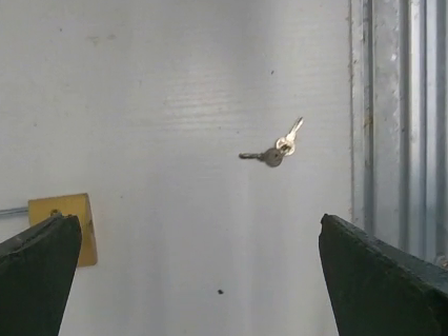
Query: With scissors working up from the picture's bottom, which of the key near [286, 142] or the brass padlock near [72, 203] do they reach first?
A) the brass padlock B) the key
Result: A
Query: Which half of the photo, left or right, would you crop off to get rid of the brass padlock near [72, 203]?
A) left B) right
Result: A
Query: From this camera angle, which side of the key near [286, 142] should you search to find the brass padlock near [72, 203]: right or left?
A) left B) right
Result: A
